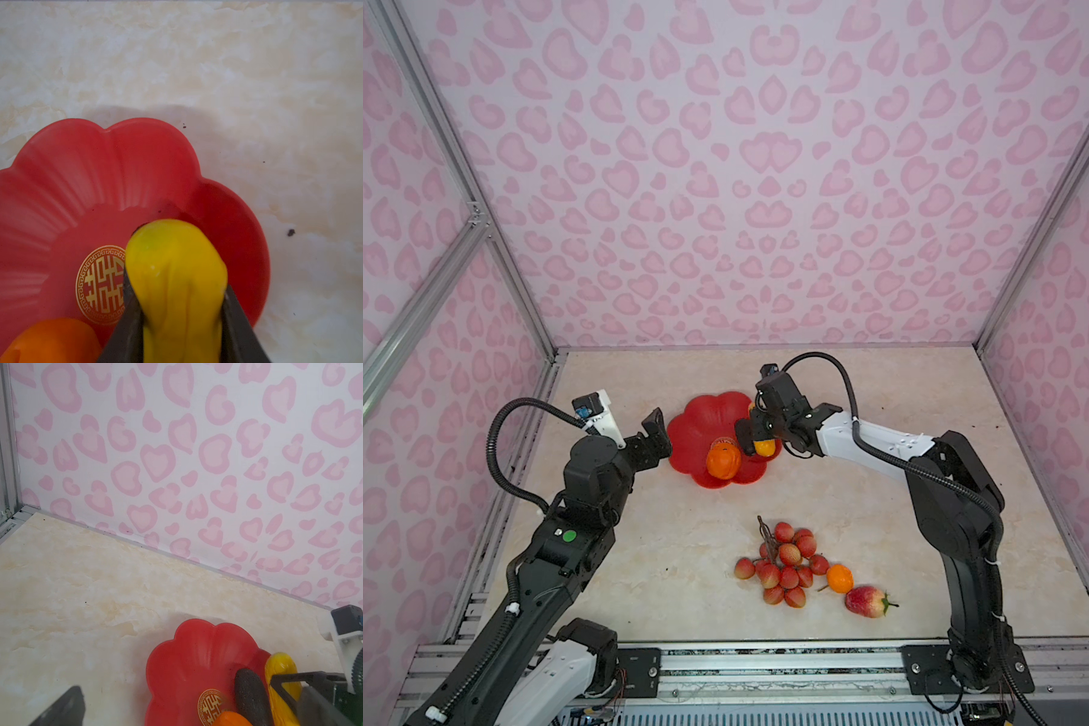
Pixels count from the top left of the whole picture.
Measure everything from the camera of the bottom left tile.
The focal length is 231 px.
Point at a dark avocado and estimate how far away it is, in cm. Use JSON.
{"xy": [253, 701], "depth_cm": 34.5}
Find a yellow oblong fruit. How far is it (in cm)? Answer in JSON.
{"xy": [281, 663], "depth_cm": 36.5}
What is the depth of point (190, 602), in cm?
50.1
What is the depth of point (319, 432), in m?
0.443
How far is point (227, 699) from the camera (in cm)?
38.0
